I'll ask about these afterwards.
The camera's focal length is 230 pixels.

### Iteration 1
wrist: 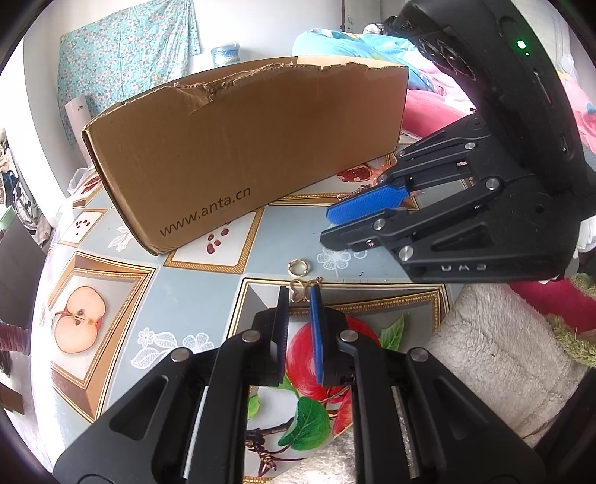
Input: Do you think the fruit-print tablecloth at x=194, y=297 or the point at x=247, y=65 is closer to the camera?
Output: The fruit-print tablecloth at x=194, y=297
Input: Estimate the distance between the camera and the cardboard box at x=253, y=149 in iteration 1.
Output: 15.2 cm

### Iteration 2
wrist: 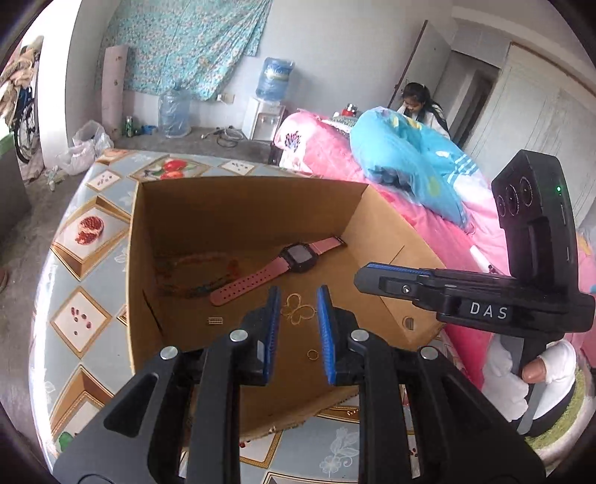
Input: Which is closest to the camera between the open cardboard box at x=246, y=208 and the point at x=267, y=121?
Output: The open cardboard box at x=246, y=208
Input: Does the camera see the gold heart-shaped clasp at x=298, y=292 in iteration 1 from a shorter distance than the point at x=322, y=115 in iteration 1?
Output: Yes
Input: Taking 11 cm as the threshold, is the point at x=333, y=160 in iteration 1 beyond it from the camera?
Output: Yes
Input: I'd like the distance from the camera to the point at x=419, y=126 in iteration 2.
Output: 73.6 cm
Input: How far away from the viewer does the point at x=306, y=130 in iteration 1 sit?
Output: 16.8 cm
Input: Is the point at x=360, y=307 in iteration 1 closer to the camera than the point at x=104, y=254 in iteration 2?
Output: Yes
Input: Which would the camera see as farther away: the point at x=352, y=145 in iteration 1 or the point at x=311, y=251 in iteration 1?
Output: The point at x=352, y=145 in iteration 1
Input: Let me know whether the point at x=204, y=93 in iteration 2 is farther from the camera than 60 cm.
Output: Yes
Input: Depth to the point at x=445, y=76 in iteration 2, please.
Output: 197.2 cm
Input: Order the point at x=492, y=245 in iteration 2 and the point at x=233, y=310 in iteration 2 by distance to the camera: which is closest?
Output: The point at x=233, y=310 in iteration 2
